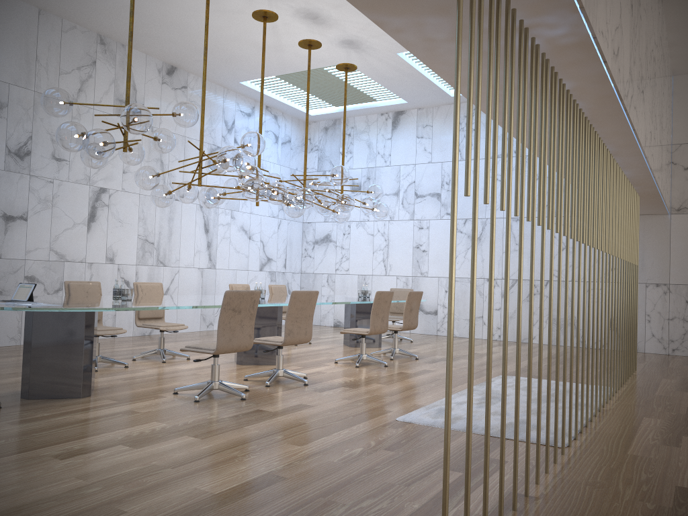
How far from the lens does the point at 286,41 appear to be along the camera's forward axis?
9.78m

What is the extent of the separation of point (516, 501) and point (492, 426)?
172 cm

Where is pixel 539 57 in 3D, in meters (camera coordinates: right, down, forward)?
(1.07, -1.10, 3.26)

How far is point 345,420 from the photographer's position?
474 centimetres

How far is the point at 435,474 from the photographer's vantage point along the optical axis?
351 cm

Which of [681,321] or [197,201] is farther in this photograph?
[197,201]

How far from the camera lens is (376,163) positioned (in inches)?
542

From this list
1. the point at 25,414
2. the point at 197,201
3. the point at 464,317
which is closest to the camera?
the point at 25,414

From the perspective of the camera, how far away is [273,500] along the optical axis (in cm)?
300

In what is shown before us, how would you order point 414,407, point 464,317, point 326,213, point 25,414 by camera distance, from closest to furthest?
point 25,414, point 414,407, point 326,213, point 464,317

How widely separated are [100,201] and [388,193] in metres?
6.31

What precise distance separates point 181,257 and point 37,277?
113 inches

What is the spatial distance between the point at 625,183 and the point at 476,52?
415 cm

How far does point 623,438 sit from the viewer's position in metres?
4.50

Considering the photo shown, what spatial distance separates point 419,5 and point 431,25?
0.24 meters

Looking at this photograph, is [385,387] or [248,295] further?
[385,387]

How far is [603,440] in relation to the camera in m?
4.42

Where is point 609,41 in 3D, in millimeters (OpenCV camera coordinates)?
(1640, -1336, 3686)

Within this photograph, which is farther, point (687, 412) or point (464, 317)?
point (464, 317)

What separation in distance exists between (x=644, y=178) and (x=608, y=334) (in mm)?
2518

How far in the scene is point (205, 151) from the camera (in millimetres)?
11869

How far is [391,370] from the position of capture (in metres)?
7.52

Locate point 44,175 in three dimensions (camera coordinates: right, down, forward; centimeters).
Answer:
(-451, -124, 898)
